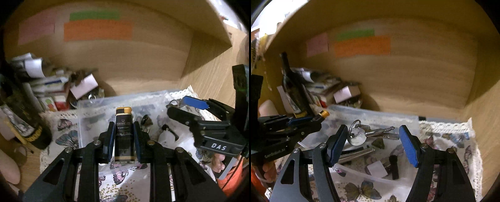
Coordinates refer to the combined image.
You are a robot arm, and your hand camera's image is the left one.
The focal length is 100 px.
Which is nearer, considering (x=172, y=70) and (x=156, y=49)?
(x=156, y=49)

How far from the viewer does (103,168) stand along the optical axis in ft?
0.510

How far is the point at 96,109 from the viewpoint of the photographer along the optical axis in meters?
0.248

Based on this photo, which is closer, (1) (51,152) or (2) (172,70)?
(1) (51,152)

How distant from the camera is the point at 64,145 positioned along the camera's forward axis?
0.565ft

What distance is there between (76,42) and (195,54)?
490 mm

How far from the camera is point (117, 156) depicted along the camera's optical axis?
9.3 cm

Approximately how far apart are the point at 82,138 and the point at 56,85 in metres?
0.123

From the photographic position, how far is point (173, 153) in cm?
6.6

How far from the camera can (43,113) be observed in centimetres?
16.7

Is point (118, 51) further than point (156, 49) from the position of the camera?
No

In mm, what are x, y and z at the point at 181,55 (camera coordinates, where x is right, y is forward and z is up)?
(271, 356, 213)

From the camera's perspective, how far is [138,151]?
0.246 ft

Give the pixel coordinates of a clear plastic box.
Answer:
[99, 104]

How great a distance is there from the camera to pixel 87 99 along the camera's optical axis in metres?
0.253

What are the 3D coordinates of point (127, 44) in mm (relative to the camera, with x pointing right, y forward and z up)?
(8, 267, 178)

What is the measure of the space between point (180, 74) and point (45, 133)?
1.976 ft

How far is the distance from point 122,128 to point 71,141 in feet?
0.509
